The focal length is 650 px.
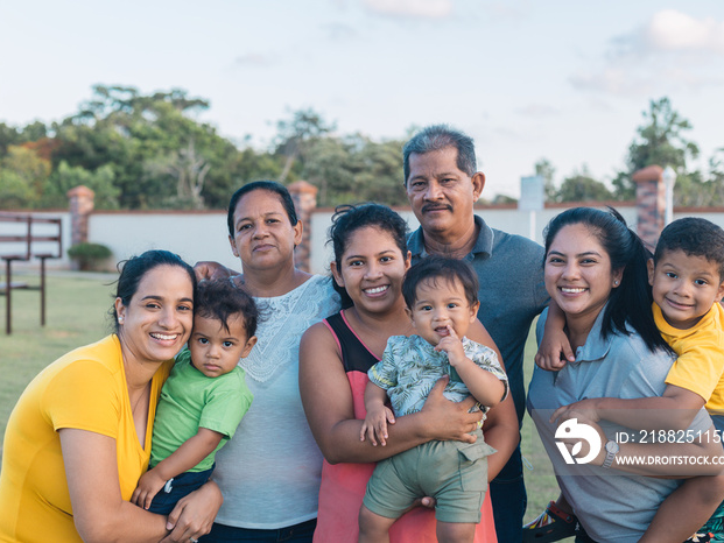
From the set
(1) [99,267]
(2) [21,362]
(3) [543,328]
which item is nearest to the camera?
(3) [543,328]

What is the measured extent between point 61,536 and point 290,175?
29605mm

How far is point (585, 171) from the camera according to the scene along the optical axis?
2358 centimetres

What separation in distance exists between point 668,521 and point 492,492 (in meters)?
0.74

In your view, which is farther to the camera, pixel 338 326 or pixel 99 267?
pixel 99 267

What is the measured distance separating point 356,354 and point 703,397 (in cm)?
101

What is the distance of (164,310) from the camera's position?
6.23 feet

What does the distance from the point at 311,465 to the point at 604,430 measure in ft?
3.07

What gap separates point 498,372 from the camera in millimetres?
1900

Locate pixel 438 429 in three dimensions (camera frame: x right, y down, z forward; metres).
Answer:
(0.21, 0.44, 1.80)

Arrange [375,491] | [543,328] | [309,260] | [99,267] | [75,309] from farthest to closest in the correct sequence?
[99,267] > [309,260] > [75,309] > [543,328] > [375,491]

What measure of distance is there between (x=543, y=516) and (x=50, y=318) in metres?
10.1

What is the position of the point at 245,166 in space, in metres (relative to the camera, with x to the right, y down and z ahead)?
(-5.44, -4.92, 30.15)

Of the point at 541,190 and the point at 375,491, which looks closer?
the point at 375,491

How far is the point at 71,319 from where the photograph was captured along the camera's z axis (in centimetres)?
1064

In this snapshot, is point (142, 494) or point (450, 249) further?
point (450, 249)

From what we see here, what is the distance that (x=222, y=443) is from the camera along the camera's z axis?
1.99 m

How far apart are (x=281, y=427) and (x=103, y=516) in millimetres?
627

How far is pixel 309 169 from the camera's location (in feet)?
96.4

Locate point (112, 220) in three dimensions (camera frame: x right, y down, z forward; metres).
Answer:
(-8.68, -1.76, 22.39)

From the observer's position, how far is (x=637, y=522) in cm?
204

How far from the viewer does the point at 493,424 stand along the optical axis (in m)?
2.01

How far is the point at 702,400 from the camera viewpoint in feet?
6.22
